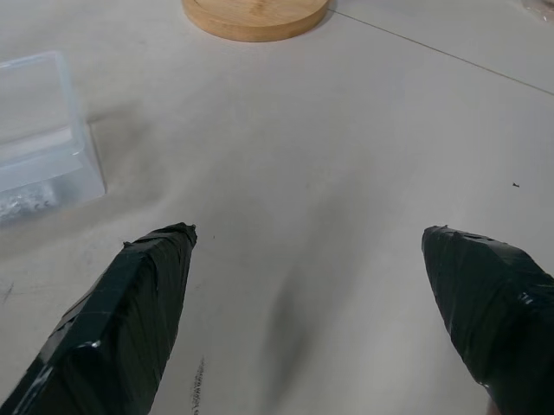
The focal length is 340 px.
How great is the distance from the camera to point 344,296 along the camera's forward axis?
0.532 ft

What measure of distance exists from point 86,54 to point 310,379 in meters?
0.27

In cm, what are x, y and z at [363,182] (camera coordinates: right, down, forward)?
(5.3, -1.4, 20.0)

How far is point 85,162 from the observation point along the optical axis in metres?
0.19

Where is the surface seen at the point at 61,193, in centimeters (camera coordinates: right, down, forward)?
(-11.9, -0.8, 19.1)

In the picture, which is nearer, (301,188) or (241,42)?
(301,188)

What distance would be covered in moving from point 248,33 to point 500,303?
0.26m

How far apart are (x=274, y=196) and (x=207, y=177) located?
0.04 metres

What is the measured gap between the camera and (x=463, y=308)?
7.9 centimetres

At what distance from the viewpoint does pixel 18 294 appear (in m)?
0.16

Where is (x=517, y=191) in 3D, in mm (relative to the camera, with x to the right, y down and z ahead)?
(143, -9, 197)

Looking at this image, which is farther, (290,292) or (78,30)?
(78,30)

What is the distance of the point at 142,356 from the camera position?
0.215 feet

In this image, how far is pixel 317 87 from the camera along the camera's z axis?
0.24 meters

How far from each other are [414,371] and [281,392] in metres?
0.06

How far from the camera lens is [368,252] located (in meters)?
0.17

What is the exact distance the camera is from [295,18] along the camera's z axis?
0.27 metres

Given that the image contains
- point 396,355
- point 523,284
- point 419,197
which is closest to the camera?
point 523,284

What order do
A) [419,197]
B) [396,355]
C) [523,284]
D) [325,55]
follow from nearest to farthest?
[523,284], [396,355], [419,197], [325,55]

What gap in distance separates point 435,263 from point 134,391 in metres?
0.08

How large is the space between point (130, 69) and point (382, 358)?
251mm

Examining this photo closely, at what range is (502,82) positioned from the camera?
0.25m

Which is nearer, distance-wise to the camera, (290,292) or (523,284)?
(523,284)
